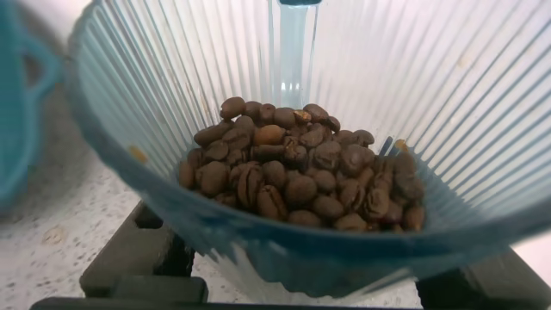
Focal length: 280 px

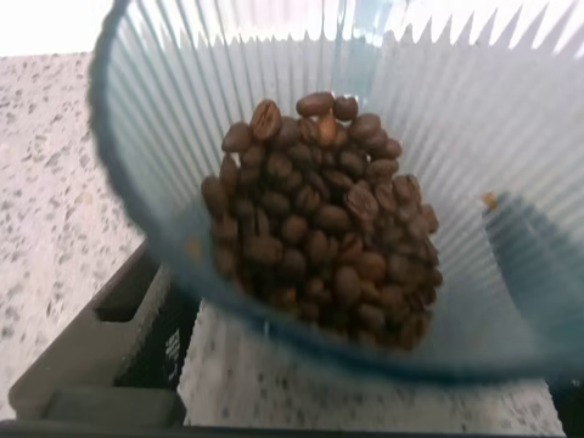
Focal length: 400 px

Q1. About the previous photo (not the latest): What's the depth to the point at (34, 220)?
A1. 8.0 in

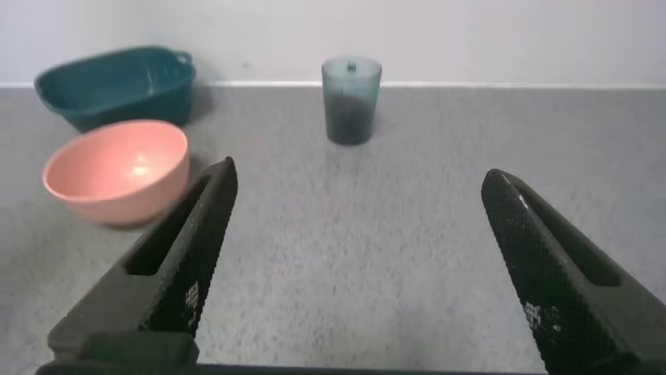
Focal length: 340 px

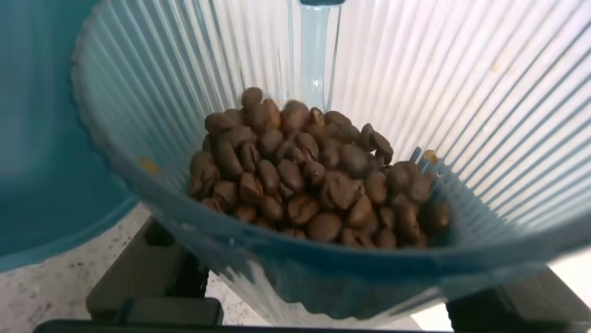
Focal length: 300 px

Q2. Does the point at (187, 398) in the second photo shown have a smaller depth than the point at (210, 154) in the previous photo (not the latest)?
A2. yes

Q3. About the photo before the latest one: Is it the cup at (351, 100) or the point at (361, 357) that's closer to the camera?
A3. the point at (361, 357)

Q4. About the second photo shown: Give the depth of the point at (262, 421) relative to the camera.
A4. 5.0 in

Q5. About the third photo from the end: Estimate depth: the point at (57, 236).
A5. 6.2 in

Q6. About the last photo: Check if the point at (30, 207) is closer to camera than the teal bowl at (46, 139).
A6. yes

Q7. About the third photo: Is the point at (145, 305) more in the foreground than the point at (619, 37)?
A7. yes

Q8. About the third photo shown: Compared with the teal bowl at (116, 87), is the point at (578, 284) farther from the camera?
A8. no

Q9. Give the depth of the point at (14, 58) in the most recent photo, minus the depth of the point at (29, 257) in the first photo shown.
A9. -1.3 in

